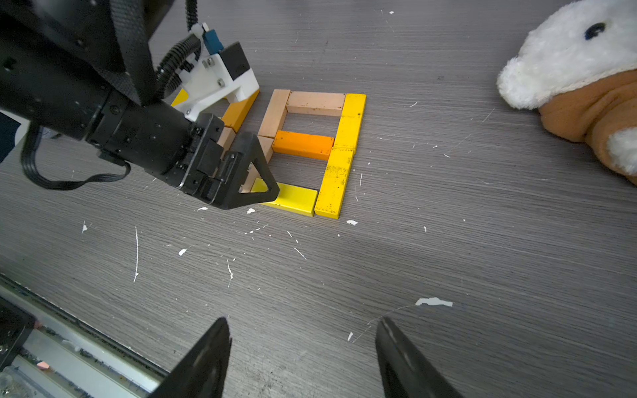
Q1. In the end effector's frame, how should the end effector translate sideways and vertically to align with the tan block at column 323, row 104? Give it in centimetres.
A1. 1.9 to the right, then 6.1 up

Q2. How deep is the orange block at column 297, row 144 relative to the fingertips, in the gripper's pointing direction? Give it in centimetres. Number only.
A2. 24.6

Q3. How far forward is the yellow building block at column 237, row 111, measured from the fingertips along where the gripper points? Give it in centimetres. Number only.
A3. 31.3

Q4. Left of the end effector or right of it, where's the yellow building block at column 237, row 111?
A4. left

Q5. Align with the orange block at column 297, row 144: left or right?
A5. left

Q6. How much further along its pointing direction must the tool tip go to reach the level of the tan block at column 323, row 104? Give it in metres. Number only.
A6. 0.285

